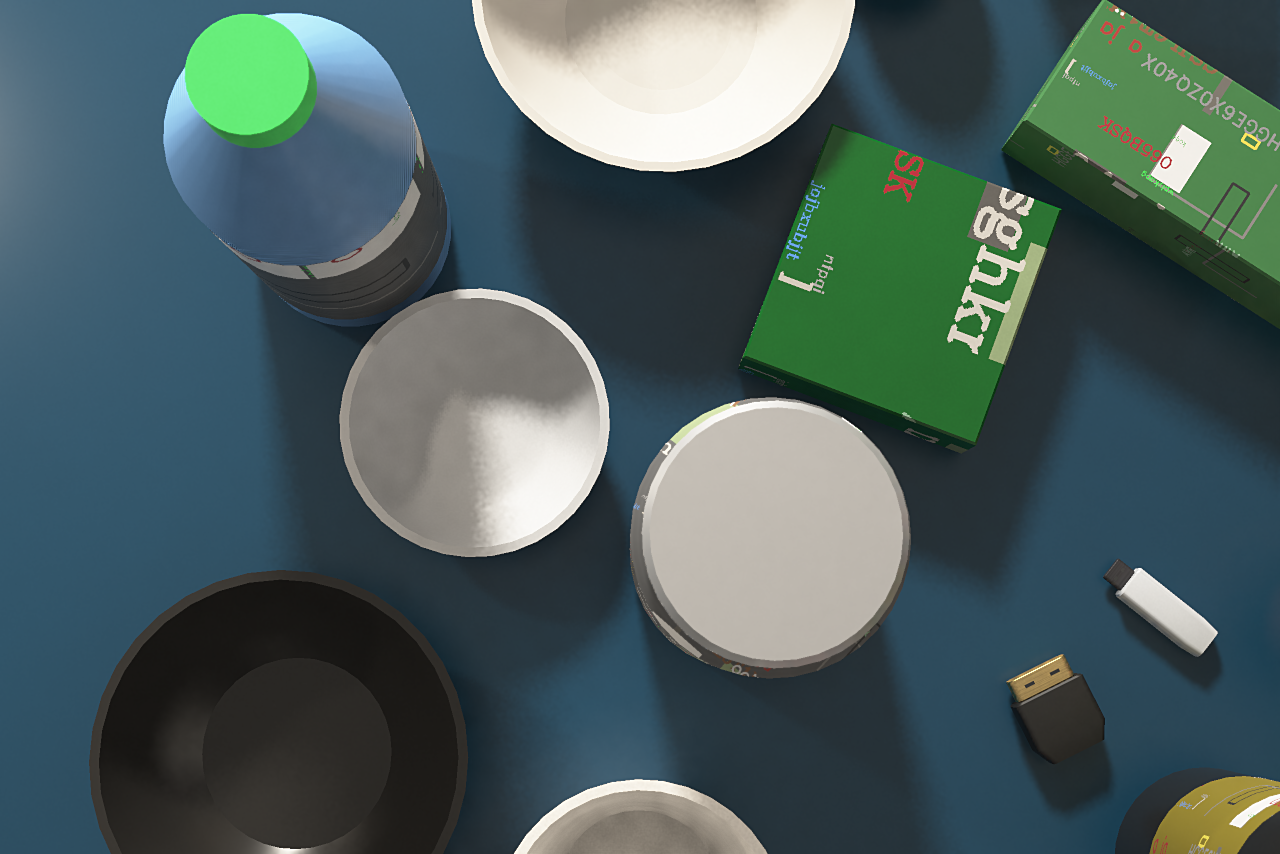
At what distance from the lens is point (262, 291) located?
2.111ft

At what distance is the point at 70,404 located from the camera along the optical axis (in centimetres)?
63.9

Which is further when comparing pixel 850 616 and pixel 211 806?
pixel 211 806

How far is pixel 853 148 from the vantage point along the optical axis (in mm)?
621

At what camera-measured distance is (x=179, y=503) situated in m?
0.636

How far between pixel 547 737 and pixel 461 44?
234mm

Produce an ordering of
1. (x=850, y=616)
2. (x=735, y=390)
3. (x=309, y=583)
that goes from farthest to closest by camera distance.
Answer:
(x=735, y=390), (x=309, y=583), (x=850, y=616)

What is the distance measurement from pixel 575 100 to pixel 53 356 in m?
0.193

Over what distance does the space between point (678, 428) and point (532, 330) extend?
5.9 centimetres

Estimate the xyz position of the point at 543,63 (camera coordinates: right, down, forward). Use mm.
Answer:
(-32, -120, 638)

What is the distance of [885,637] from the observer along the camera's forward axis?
63.3cm

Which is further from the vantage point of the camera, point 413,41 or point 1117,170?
point 413,41

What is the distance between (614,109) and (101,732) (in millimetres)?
259

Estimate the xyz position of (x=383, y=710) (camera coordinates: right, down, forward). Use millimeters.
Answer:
(-83, 92, 625)

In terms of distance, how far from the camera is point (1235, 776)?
0.591 m

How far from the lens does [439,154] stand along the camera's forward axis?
2.129 ft

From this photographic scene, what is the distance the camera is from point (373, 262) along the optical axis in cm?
56.0
